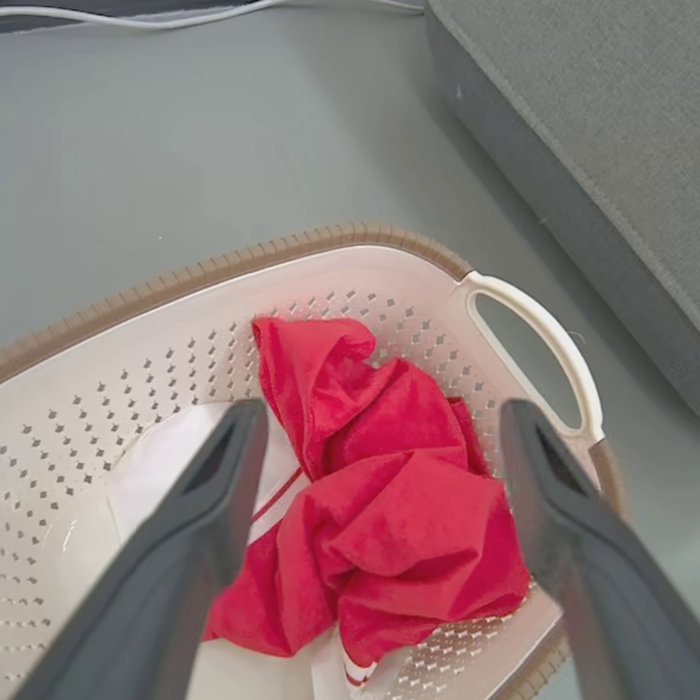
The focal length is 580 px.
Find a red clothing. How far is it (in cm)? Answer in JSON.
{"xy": [389, 557], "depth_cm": 24.2}
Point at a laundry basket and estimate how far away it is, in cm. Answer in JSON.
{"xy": [12, 444], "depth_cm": 22.2}
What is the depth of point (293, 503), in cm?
26.9
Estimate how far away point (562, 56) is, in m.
0.372
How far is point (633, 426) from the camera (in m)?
0.436
